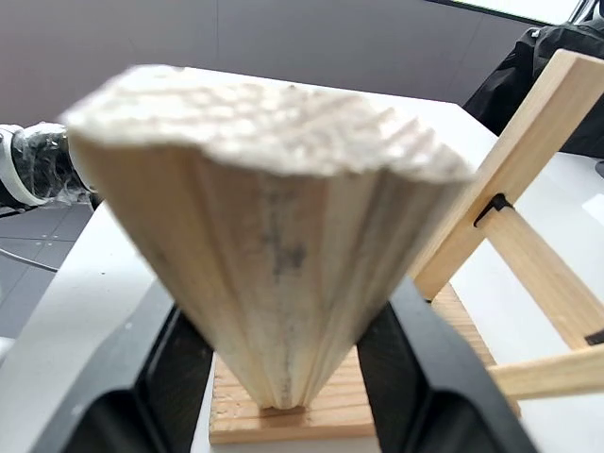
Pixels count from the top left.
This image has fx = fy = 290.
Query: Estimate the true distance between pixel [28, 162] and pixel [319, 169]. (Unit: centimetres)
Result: 31.1 cm
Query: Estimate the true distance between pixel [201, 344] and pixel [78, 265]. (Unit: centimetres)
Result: 27.7 cm
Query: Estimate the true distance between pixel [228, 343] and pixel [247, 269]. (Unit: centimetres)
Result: 3.2 cm
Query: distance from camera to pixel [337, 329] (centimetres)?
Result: 7.2 cm
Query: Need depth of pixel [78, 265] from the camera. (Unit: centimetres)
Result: 28.2 cm
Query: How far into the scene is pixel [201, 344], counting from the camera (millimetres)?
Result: 76 mm
